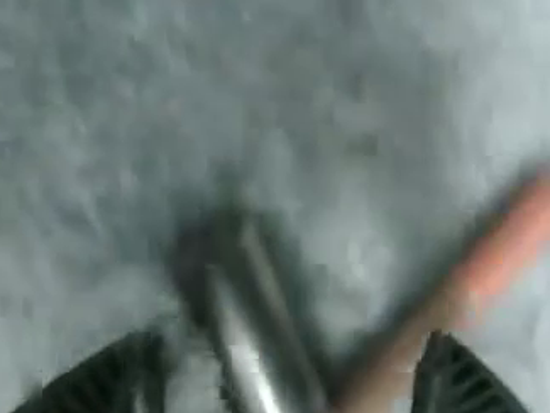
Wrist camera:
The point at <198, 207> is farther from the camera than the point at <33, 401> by 2.9 cm.
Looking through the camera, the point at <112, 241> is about 12.9 cm away.
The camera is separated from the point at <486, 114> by 14.0 cm.
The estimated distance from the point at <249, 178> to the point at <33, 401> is 5.2 cm.
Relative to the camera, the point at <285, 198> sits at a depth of 13.4 cm.
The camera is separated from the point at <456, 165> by 14.0 cm.
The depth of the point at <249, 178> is 13.3 cm.
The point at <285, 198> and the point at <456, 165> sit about 3.2 cm from each other.
